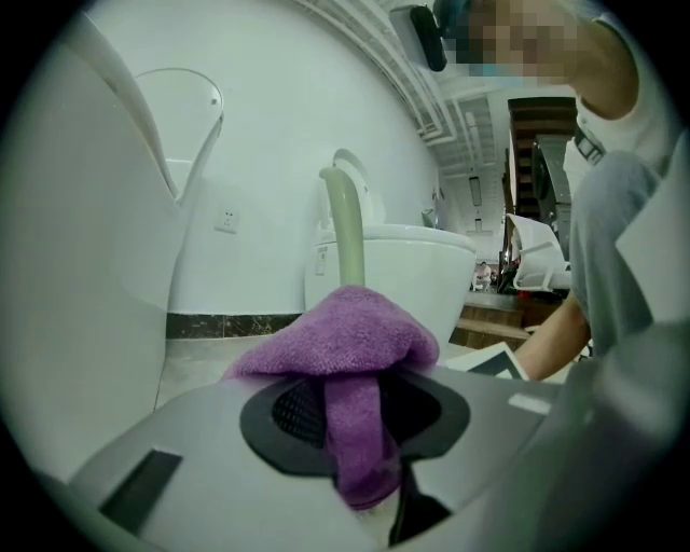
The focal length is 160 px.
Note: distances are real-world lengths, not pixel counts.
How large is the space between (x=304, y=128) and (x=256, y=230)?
614mm

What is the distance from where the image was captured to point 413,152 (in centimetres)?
166.8

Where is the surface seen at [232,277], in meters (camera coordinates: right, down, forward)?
(-0.428, 0.015, 0.538)

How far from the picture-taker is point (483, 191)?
9.092 feet

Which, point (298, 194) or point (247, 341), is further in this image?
point (298, 194)

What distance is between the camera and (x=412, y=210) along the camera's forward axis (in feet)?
5.299

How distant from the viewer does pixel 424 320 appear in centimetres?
39.9

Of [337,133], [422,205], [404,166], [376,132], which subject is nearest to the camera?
[337,133]

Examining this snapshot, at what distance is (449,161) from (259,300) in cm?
361.4

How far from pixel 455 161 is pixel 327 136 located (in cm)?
292.3

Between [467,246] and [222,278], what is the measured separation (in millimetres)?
796

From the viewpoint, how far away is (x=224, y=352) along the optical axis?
0.427m

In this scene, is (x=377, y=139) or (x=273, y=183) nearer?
(x=273, y=183)

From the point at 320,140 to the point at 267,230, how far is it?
23.80 inches

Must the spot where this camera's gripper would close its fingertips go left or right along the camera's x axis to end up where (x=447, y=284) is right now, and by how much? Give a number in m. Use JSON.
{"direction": "right", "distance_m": 0.252}

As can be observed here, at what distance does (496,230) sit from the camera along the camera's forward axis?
151.85 inches

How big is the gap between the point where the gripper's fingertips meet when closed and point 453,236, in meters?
0.408

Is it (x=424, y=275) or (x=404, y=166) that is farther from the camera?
(x=404, y=166)

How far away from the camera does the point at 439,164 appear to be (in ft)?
8.290

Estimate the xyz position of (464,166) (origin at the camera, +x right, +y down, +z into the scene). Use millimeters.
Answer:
(2212, -2025, 2357)

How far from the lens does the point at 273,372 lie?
67 millimetres

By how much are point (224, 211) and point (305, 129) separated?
611 millimetres

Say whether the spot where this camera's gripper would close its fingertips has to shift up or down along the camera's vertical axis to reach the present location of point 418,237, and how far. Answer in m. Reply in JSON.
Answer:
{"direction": "up", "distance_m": 0.145}

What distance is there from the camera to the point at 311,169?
735mm

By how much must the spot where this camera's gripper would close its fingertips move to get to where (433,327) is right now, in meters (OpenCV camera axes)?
(0.224, 0.090, 0.284)

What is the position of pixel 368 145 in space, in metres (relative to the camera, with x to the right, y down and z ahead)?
(0.162, -0.980, 1.048)

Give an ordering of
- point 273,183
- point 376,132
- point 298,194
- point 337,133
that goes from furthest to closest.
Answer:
point 376,132 > point 337,133 > point 298,194 > point 273,183
